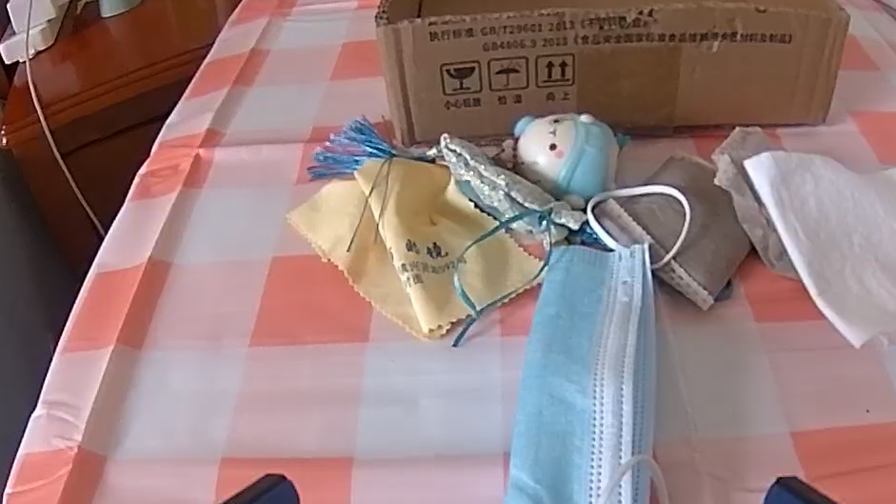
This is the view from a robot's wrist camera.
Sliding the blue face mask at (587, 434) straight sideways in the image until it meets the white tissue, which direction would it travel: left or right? right
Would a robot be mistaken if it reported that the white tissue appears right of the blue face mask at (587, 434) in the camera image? no
